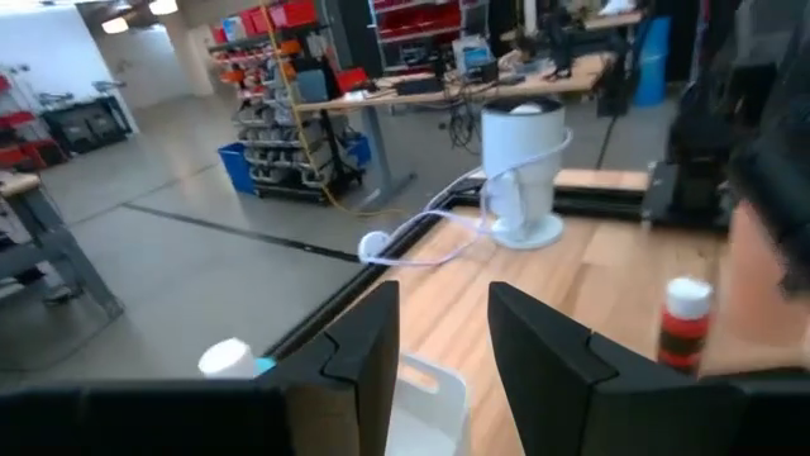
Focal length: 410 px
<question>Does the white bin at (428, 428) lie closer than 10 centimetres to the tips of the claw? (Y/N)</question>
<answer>N</answer>
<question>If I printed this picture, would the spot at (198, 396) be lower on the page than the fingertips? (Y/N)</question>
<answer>Y</answer>
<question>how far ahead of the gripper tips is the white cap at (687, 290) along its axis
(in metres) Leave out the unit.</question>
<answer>0.178</answer>
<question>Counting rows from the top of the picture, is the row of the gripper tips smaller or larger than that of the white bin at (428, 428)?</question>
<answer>smaller</answer>
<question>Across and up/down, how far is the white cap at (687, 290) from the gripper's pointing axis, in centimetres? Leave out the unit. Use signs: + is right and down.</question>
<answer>(20.0, 9.1)</answer>
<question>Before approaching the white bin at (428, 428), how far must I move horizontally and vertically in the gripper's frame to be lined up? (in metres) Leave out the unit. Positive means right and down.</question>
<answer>(0.007, 0.226)</answer>
